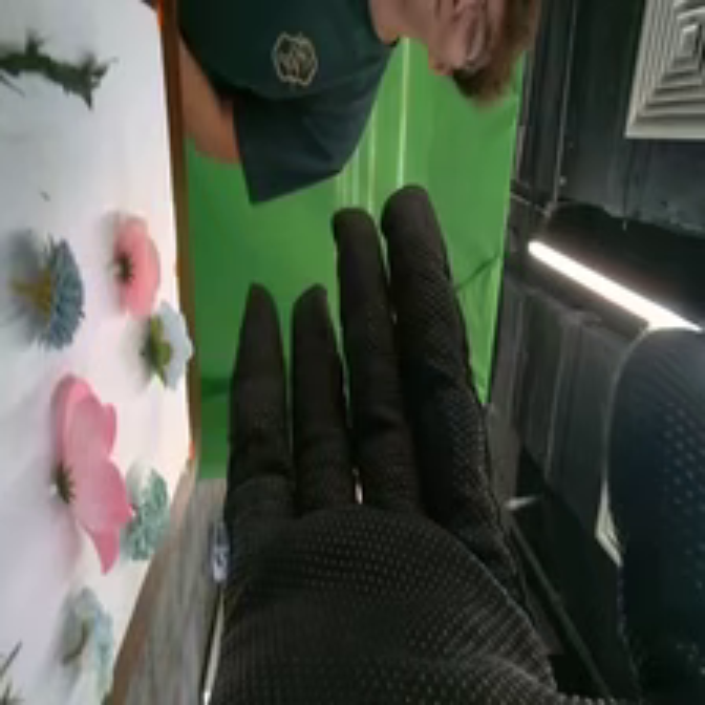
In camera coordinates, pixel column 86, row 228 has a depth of 25 centimetres.
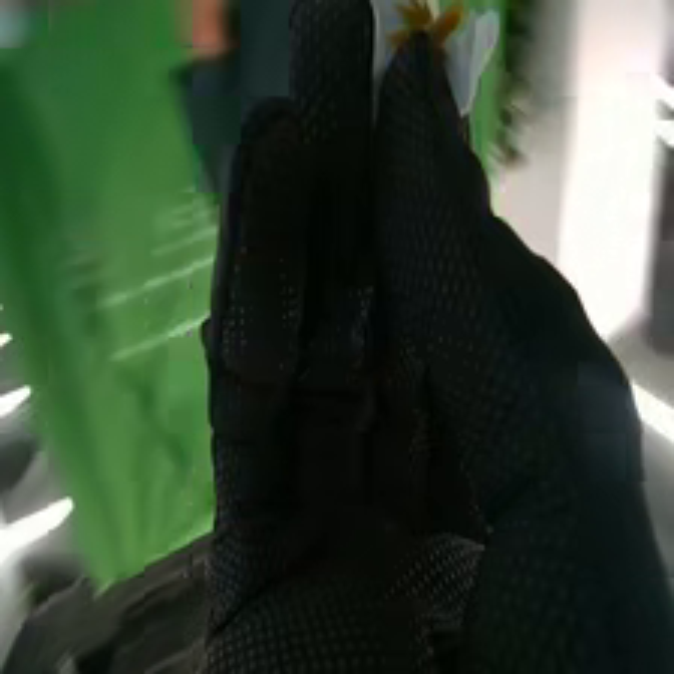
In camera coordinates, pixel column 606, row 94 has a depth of 246 centimetres.
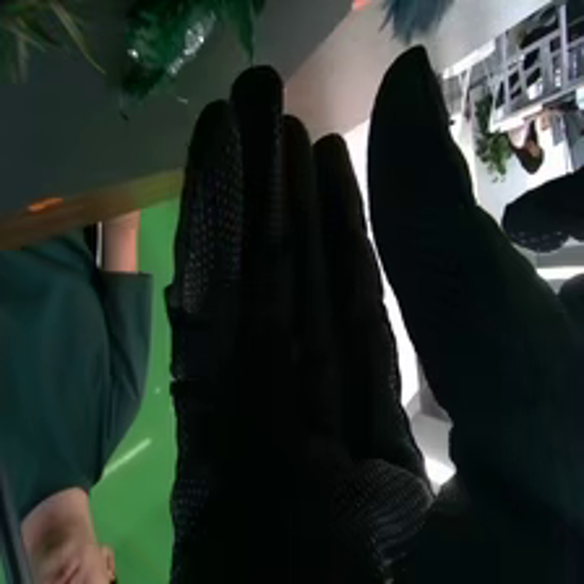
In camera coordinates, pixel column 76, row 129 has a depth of 18 centimetres.
